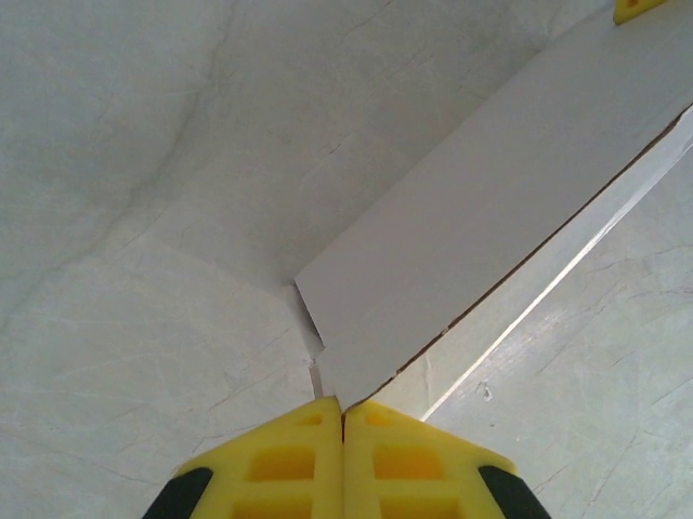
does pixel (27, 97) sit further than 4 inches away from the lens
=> yes
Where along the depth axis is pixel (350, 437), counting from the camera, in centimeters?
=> 7.2 centimeters
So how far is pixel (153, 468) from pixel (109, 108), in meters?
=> 0.190 meters
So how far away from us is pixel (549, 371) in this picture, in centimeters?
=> 25.5 centimeters
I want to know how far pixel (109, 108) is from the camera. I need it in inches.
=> 8.4 inches
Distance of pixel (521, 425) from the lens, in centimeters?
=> 25.5 centimeters
